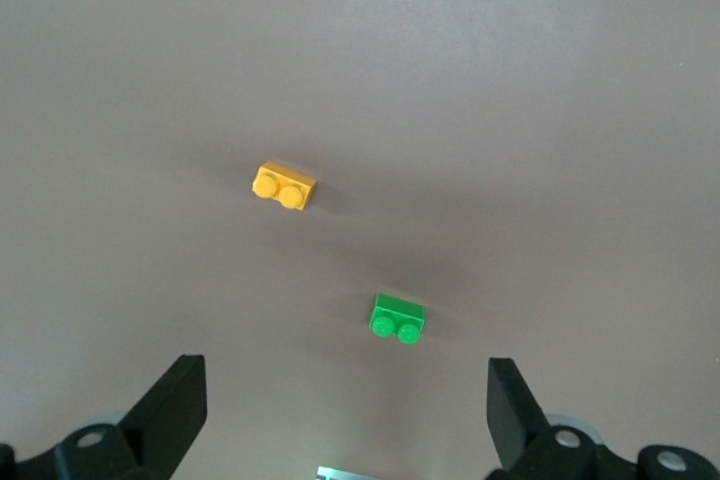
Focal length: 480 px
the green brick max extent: 65 mm
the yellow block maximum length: 62 mm
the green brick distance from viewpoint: 580 mm
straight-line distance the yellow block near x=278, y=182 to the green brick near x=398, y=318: 216 mm
